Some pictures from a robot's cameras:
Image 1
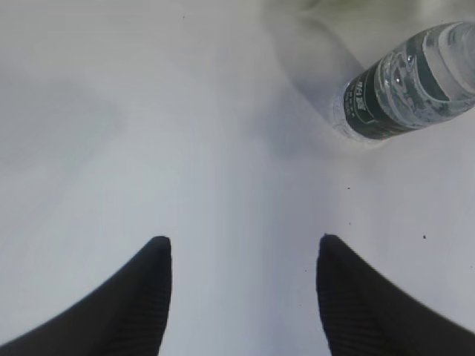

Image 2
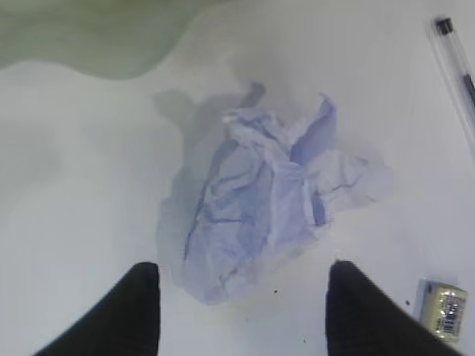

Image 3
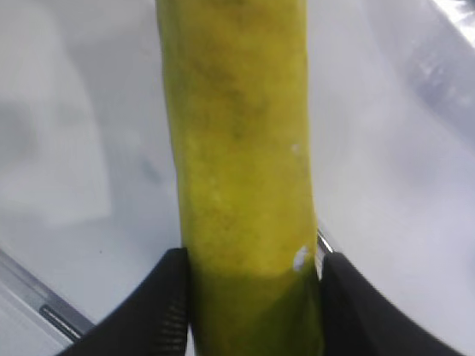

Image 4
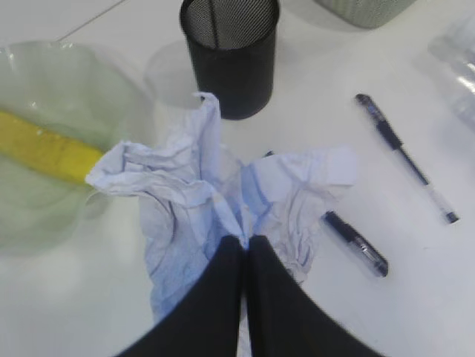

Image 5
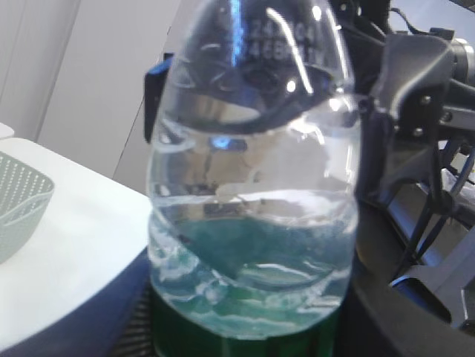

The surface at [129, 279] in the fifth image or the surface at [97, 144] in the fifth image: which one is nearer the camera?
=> The surface at [129, 279] in the fifth image, I think.
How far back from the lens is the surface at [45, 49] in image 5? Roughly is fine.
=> I'd say 1674mm.
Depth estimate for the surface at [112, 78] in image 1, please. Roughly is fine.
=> Around 317mm.
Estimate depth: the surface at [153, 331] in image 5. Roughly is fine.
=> Approximately 89mm.
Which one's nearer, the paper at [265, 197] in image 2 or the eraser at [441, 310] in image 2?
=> Should be the paper.
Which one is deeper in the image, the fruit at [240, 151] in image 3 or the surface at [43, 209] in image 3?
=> The surface at [43, 209] in image 3 is more distant.
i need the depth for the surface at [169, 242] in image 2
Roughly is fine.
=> 273mm, roughly.
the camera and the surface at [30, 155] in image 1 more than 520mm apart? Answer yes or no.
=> No.
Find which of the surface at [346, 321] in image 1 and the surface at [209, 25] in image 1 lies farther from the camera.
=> the surface at [209, 25] in image 1
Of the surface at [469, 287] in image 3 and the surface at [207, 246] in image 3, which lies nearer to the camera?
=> It looks like the surface at [207, 246] in image 3 is nearer.
